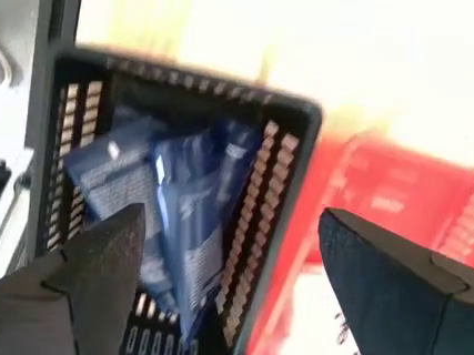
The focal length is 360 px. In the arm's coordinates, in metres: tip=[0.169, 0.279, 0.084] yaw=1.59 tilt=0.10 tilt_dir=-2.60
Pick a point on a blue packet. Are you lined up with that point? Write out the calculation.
Blue packet: pixel (187, 155)
Where the gripper would land: (227, 157)
Gap right in the image ≈ -0.019 m
Gap up in the image ≈ 0.004 m
Image right, in the arm's axes = (cos(yaw), sin(yaw)) = (cos(1.59), sin(1.59)) = (-0.019, 1.000)
Image up, in the arm's axes = (-sin(yaw), cos(yaw)) = (-1.000, -0.019)
Move = gap right · image right + gap up · image up = -0.019 · (-0.019, 1.000) + 0.004 · (-1.000, -0.019) = (-0.004, -0.019) m
Target = tip + move = (0.169, 0.279) + (-0.004, -0.019) = (0.165, 0.260) m
Distance to move = √((-0.004)² + (-0.019)²) = 0.019 m
Lined up (within 0.02 m)? 0.019 < 0.02, so yes
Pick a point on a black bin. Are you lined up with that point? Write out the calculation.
Black bin: pixel (94, 78)
Where the gripper would land: (227, 157)
Gap right in the image ≈ -0.063 m
Gap up in the image ≈ 0.037 m
Image right, in the arm's axes = (cos(yaw), sin(yaw)) = (cos(1.59), sin(1.59)) = (-0.019, 1.000)
Image up, in the arm's axes = (-sin(yaw), cos(yaw)) = (-1.000, -0.019)
Move = gap right · image right + gap up · image up = -0.063 · (-0.019, 1.000) + 0.037 · (-1.000, -0.019) = (-0.036, -0.064) m
Target = tip + move = (0.169, 0.279) + (-0.036, -0.064) = (0.133, 0.215) m
Distance to move = √((-0.036)² + (-0.064)²) = 0.073 m
Lined up (within 0.02 m)? 0.073 ≥ 0.02, so no
